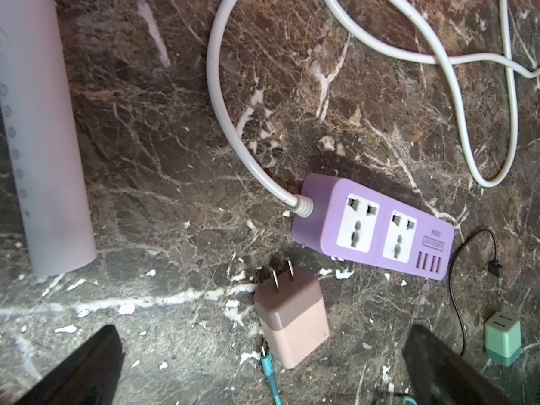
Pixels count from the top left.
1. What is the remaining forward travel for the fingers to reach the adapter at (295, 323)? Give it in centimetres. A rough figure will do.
6 centimetres or so.
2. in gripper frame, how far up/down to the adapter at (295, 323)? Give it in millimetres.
You'd move 72 millimetres down.
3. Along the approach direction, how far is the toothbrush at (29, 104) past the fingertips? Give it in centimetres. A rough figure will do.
About 5 centimetres, forward only.
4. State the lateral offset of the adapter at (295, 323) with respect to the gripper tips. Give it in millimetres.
It comes to 22 millimetres to the right.
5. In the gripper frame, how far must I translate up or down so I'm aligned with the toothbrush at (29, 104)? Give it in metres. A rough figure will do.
Go 0.06 metres up.
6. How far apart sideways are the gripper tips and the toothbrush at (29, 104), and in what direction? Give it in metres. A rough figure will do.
That's 0.09 metres to the left.
